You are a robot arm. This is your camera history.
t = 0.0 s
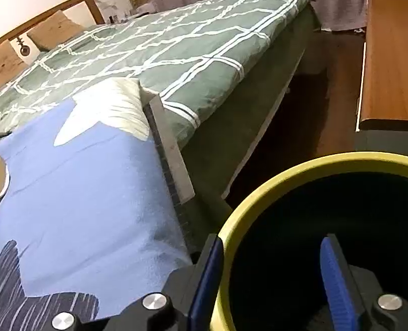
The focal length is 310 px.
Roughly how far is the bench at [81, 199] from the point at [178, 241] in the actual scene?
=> 104 mm.
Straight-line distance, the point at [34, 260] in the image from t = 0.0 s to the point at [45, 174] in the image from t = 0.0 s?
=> 130 mm.
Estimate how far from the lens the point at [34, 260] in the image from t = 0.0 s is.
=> 228 mm.
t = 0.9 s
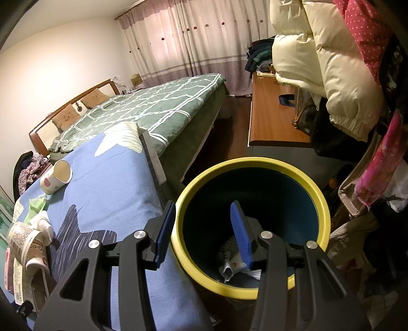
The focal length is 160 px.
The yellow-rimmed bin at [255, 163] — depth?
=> 281 mm.
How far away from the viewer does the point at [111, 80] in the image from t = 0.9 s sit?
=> 2413 mm.
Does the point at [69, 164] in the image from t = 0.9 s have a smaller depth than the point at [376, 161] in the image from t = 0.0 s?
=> No.
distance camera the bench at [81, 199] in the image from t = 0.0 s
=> 269 mm.
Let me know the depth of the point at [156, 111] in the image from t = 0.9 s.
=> 1065 mm.
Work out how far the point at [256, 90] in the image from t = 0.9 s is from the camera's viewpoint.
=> 1015 mm.
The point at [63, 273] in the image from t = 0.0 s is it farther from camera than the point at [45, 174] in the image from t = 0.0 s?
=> No.
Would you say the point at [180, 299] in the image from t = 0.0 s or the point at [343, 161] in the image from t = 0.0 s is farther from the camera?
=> The point at [343, 161] in the image from t = 0.0 s.
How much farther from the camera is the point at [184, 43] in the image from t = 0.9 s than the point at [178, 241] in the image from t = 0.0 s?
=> 2011 mm.
